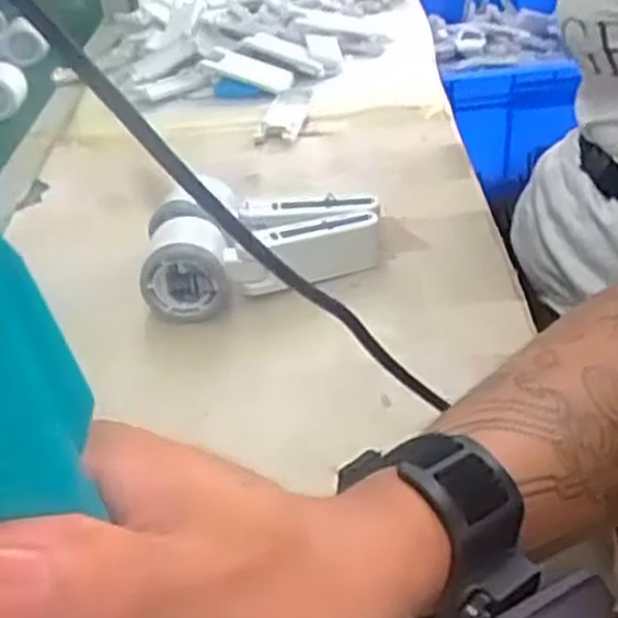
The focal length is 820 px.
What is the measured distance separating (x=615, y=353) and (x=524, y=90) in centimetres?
74.1

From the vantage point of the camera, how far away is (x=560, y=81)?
1.003m

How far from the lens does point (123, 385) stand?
0.516m

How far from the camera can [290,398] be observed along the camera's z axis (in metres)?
0.508

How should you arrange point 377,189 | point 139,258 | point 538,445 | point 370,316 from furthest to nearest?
point 377,189, point 139,258, point 370,316, point 538,445

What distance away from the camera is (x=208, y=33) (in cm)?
93.5

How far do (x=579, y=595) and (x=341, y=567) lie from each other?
0.314 ft

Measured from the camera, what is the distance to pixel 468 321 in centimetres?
54.1

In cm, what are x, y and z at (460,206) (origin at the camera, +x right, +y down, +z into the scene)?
(12.0, -8.2, 66.0)

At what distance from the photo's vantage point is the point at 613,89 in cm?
65.2

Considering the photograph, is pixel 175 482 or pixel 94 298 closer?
pixel 175 482

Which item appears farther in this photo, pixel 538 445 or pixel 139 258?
pixel 139 258

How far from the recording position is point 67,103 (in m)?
0.995

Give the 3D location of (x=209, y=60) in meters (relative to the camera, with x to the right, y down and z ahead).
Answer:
(-0.108, -0.271, 0.874)

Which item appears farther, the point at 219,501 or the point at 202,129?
the point at 202,129

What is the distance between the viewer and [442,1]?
1.394 metres

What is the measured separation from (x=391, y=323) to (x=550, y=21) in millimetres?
1046

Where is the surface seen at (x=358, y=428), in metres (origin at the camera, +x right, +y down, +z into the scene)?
(0.027, 0.067, 0.471)

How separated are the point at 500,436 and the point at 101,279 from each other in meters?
0.389

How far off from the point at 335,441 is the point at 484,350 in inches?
4.58

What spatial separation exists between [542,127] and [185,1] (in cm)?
48.3

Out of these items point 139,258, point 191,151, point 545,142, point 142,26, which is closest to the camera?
point 139,258

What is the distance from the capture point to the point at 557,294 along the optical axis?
2.414 ft
